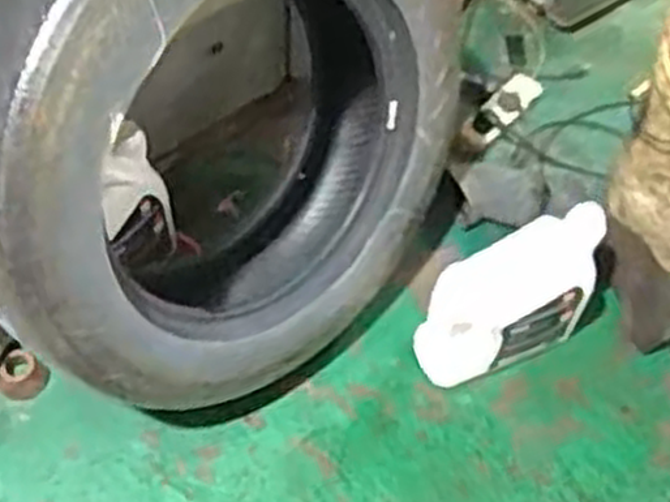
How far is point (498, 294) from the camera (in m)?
1.379
